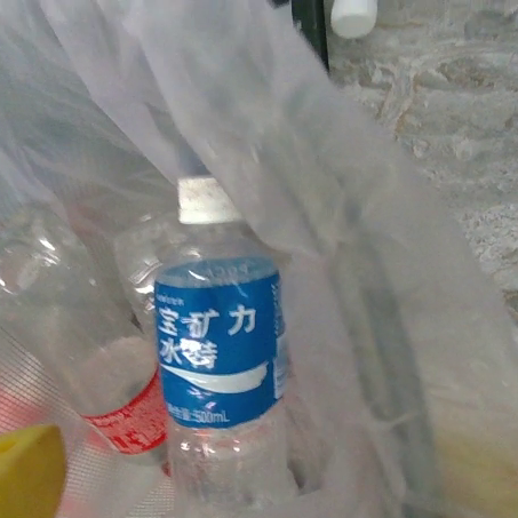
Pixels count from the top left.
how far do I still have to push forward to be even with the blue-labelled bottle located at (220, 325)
Looks like 0.085 m.
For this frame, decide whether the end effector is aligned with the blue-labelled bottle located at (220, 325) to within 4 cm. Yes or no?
yes
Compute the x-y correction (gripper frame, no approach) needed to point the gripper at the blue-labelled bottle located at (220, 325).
The gripper should go 0.001 m left and 0.023 m down.
